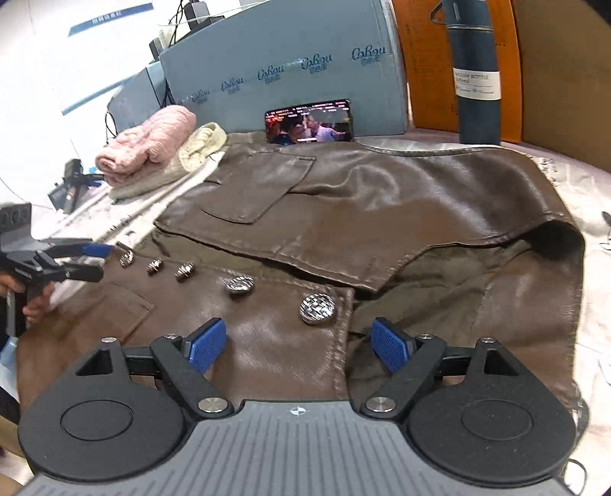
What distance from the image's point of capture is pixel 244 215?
0.975ft

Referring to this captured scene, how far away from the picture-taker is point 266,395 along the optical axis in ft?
0.406

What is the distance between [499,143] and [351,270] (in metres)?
0.327

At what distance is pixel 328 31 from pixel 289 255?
377 mm

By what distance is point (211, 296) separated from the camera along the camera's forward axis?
193 mm

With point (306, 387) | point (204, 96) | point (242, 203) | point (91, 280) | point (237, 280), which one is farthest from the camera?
point (204, 96)

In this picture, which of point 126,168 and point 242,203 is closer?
point 242,203

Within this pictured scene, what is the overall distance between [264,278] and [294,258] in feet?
0.088

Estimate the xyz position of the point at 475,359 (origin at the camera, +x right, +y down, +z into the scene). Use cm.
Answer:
(5.5, 3.2, 7.0)

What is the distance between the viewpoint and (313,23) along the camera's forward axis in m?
0.342

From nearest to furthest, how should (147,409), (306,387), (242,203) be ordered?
(147,409) < (306,387) < (242,203)

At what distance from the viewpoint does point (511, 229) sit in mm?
167

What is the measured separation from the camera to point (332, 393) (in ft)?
0.384

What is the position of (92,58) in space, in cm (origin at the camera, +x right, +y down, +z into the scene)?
(-170.5, -167.0, 151.2)

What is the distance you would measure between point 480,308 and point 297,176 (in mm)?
246

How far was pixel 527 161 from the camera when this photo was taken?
0.558 ft

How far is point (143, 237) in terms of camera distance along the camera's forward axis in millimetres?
347

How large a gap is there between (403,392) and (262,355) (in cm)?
9.6

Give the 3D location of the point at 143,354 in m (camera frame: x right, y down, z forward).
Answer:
(-0.051, 0.033, 0.083)

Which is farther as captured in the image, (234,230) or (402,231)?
(234,230)

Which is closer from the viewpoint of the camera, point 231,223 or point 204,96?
point 231,223

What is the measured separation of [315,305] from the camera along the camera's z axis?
0.170m

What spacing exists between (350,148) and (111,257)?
333mm
